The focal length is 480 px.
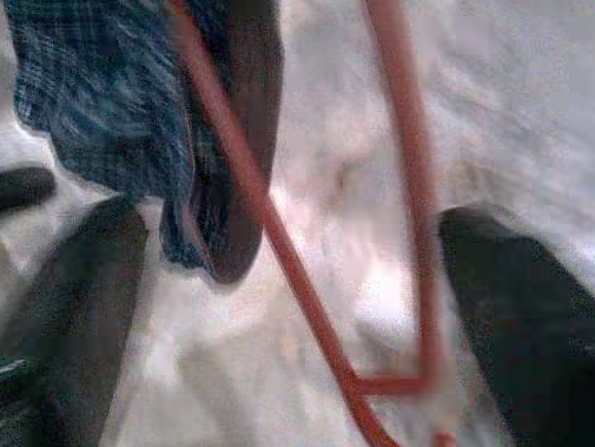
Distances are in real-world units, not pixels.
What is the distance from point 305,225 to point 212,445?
0.402m

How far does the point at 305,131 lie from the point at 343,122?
0.090 meters

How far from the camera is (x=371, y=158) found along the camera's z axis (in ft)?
3.238

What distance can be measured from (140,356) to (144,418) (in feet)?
0.293

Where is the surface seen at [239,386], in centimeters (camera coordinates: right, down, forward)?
(-9.3, 26.0, 75.9)

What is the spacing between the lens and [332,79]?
1.023 meters

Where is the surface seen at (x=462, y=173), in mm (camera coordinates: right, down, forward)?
(354, -107, 1047)

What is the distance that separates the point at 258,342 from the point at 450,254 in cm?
72.9

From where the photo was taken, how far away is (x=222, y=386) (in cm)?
75.1

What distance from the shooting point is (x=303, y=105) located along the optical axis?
3.212 feet

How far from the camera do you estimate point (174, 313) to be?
763 mm

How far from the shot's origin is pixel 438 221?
4.19 inches

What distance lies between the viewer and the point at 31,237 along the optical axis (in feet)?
2.369

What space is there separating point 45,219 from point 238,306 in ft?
1.119

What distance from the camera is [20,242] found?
2.340 feet

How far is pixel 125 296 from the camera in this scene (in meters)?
0.089

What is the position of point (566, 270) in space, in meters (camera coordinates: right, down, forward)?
(0.038, 0.007, 0.070)

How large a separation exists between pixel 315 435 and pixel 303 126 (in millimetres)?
570
